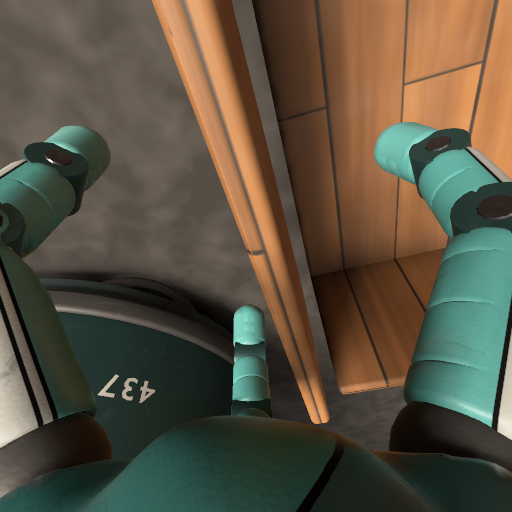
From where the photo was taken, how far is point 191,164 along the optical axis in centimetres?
30.1

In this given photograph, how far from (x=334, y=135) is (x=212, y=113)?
163mm

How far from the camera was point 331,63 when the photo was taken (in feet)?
0.619

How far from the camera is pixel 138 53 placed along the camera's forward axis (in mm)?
239

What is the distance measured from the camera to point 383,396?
0.671 meters

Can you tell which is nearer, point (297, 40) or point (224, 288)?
point (297, 40)

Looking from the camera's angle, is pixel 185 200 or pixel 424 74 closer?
pixel 424 74

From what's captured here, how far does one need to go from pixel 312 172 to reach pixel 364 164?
0.133ft

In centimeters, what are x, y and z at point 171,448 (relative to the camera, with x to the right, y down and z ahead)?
(-0.9, 1.9, 3.0)

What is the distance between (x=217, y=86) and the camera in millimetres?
75

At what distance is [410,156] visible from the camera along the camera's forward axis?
0.318ft

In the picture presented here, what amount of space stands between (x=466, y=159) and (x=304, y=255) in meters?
0.304

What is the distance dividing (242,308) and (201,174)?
7.06 inches

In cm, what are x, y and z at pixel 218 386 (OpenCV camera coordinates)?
(-4.3, 14.9, 34.2)

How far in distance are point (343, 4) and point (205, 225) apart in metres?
0.235

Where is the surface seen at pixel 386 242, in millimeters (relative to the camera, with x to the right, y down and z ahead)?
(124, -13, 286)

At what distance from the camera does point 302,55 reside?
18.5cm

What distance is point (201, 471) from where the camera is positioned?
0.026 metres

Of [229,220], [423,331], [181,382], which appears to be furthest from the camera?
[229,220]

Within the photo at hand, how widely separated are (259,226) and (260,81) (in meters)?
0.205

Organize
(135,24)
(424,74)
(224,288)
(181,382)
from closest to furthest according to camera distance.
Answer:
(424,74), (135,24), (181,382), (224,288)

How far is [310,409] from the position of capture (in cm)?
20.6

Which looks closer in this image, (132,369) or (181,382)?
(132,369)
